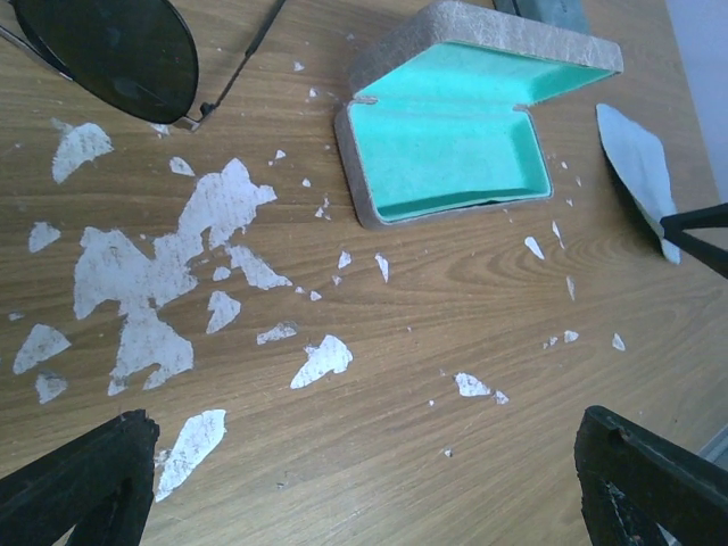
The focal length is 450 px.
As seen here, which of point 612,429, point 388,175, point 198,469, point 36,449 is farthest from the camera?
point 388,175

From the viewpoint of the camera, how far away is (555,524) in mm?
276

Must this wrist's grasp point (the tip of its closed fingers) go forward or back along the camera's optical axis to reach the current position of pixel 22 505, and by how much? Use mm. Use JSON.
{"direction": "back", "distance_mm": 36}

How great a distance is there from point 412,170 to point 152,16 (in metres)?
0.152

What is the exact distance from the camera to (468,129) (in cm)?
29.1

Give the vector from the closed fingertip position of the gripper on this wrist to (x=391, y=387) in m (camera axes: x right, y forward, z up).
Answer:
(0.014, 0.130, -0.021)

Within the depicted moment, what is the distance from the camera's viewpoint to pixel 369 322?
0.738ft

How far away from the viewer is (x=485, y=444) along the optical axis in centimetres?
25.5

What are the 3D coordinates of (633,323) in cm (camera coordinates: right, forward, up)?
(22.9, 37.5, -3.9)

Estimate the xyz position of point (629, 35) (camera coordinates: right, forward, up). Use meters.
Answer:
(0.294, 0.485, 0.266)

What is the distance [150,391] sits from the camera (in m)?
0.164

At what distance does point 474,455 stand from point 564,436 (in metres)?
0.087

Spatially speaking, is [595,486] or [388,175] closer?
[595,486]

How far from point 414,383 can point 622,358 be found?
0.722 ft

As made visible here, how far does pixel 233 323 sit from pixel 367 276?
0.074m

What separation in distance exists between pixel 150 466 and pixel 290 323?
110mm

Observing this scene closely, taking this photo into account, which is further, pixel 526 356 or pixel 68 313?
pixel 526 356

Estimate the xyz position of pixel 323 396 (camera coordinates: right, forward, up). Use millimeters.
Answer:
(-18, 203, -54)

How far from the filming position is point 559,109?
37.0 centimetres

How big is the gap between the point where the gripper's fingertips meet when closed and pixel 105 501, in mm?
51

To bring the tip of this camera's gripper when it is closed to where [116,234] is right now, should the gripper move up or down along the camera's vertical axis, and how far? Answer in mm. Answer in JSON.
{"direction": "up", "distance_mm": 50}

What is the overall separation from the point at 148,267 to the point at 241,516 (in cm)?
10.4

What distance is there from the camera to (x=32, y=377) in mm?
146

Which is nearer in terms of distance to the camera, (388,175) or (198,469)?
(198,469)

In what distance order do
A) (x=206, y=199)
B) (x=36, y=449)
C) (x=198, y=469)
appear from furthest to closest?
1. (x=206, y=199)
2. (x=198, y=469)
3. (x=36, y=449)

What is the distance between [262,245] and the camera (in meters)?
0.200

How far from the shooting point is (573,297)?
0.332 meters
